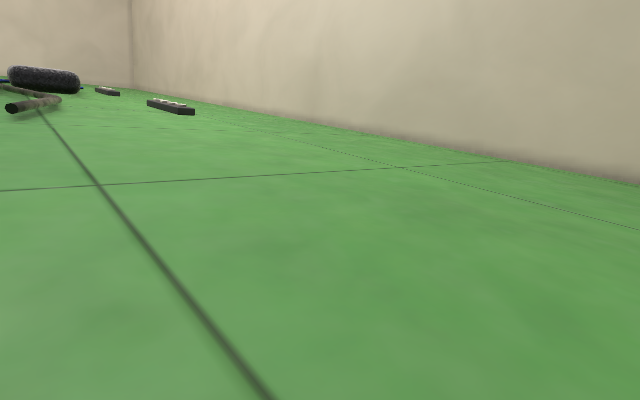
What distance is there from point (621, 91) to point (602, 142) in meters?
0.111

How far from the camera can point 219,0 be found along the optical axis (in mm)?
2067

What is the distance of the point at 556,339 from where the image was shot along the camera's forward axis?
0.545 feet

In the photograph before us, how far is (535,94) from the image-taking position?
882 millimetres

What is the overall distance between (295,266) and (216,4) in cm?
232.5

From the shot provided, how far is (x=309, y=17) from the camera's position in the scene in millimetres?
1489

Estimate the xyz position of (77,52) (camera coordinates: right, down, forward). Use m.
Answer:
(-2.229, -1.356, 3.225)

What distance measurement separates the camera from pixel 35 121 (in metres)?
0.653

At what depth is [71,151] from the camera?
44.1cm

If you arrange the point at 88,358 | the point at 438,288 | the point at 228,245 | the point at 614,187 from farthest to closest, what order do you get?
the point at 614,187
the point at 228,245
the point at 438,288
the point at 88,358

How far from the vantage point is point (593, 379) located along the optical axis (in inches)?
5.59

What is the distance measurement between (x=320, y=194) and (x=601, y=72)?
0.796 metres

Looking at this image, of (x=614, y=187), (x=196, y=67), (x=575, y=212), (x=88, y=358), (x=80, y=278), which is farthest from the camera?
(x=196, y=67)

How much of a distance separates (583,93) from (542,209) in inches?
22.57

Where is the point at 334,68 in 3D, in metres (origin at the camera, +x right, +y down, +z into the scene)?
(0.058, -0.527, 1.406)

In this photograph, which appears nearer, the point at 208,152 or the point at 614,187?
the point at 208,152

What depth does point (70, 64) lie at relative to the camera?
126.63 inches

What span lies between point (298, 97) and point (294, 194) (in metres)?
1.318

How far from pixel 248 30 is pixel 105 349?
6.559 feet

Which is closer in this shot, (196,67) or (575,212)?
(575,212)

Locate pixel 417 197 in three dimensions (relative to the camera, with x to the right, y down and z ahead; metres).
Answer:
(0.114, -0.003, 0.411)

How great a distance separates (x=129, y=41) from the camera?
3.462m

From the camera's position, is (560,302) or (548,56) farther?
(548,56)
